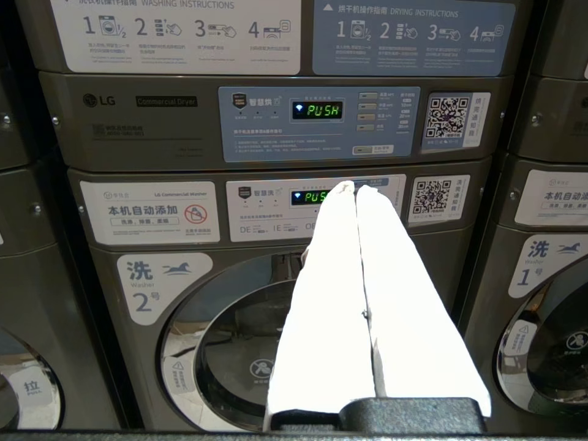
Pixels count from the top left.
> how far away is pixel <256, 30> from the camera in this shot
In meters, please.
roughly 0.492 m
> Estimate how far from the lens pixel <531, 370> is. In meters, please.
roughly 0.887 m
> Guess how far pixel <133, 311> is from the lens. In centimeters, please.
roughly 69.8 cm
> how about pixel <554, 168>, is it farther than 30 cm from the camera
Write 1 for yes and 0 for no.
1
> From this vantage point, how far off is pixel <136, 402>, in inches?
roughly 35.4 in
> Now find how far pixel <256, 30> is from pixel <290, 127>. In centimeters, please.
roughly 12.7 cm
